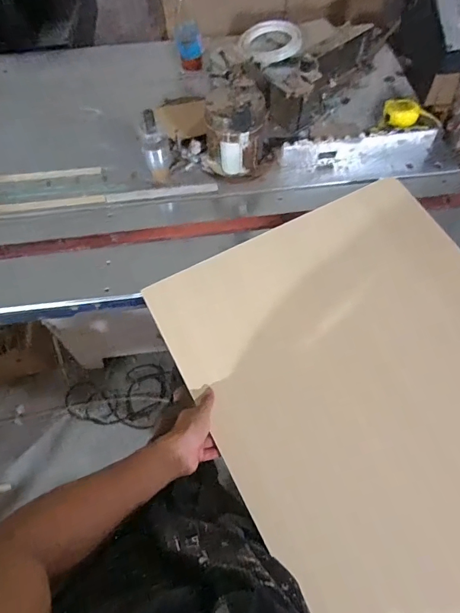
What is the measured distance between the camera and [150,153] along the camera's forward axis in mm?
808

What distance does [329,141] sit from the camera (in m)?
0.830

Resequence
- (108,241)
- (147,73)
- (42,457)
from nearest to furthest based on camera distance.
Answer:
(108,241), (147,73), (42,457)

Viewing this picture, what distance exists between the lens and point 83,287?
1121 mm

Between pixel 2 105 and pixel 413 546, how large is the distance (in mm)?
1267

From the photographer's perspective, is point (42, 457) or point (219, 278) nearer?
point (219, 278)

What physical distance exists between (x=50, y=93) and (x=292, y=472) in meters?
1.085

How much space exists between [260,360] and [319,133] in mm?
523

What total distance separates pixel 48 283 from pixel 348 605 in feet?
3.155

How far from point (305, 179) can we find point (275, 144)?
0.135 metres

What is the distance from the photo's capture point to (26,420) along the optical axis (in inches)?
54.59

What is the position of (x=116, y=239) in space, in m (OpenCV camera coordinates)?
(-0.221, -0.131, 0.776)

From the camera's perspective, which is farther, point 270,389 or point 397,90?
point 397,90

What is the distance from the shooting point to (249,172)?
2.725 ft

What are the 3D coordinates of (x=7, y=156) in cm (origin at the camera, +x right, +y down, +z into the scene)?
(-57.1, -38.4, 102.3)

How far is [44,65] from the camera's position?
1.036 metres

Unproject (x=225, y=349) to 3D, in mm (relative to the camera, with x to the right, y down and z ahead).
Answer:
(-7, 70, 654)

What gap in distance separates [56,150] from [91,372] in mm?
769

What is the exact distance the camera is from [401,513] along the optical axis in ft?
1.875

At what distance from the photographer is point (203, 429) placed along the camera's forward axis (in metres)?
0.575

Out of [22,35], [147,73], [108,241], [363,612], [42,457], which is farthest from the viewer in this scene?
[22,35]

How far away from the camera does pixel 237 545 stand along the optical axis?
41.7 cm

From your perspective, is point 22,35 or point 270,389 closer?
point 270,389
